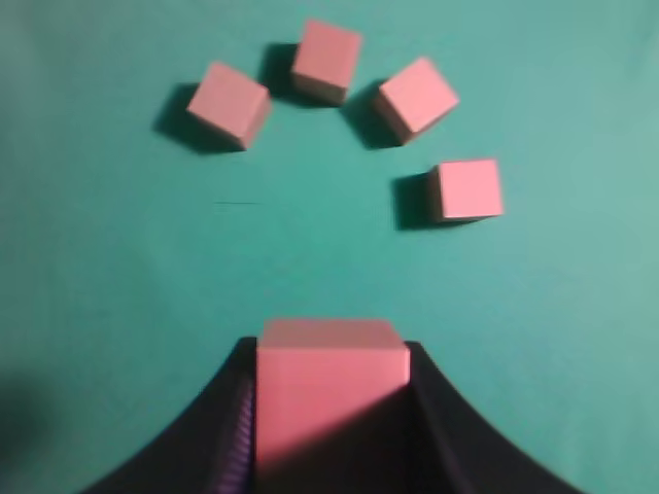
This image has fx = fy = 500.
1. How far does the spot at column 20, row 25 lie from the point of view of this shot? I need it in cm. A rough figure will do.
29 centimetres
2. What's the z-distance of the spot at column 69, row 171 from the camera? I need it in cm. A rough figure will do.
28 centimetres
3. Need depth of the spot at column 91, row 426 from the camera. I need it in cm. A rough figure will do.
27 centimetres
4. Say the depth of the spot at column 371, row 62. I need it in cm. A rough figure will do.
30 centimetres
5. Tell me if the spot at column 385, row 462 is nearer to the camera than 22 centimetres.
yes
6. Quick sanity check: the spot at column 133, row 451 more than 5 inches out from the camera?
yes
